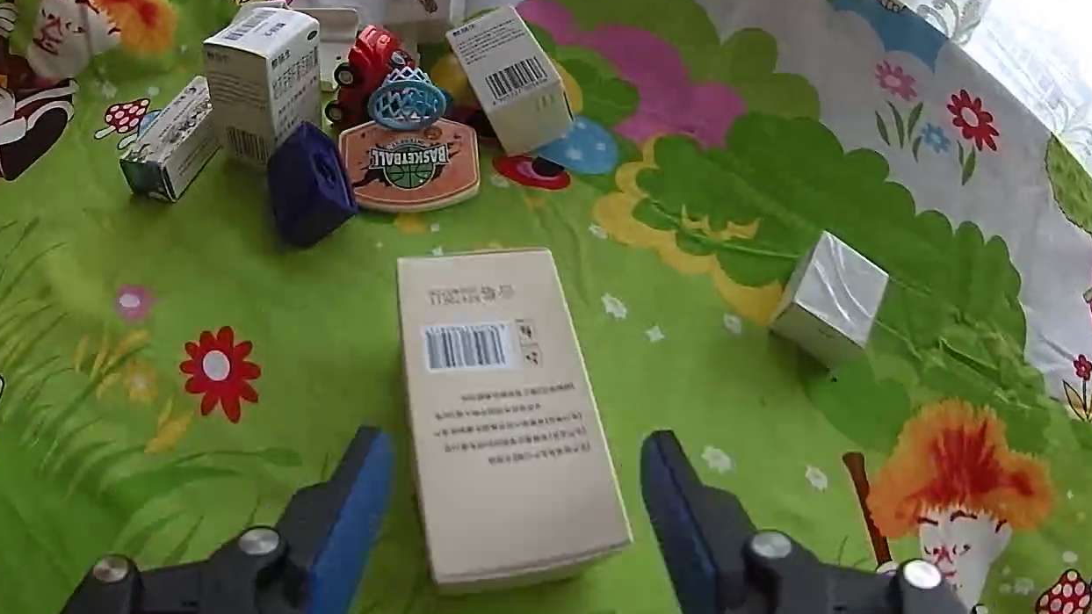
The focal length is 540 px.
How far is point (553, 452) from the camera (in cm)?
13.8
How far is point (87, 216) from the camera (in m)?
0.21
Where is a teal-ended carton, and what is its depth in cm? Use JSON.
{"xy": [172, 154], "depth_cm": 20.9}
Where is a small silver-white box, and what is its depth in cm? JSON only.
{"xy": [831, 299], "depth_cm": 20.4}
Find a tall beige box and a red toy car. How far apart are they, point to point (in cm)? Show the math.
Tall beige box: at (506, 404), depth ≈ 14.4 cm
Red toy car: at (370, 70), depth ≈ 23.7 cm
Gap across the image ≈ 15.3 cm
Depth gap = 23.7 - 14.4 = 9.3 cm
Total distance = sqrt(gap across the image^2 + depth gap^2) = sqrt(15.3^2 + 9.3^2) = 17.9 cm
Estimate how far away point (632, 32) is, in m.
0.29
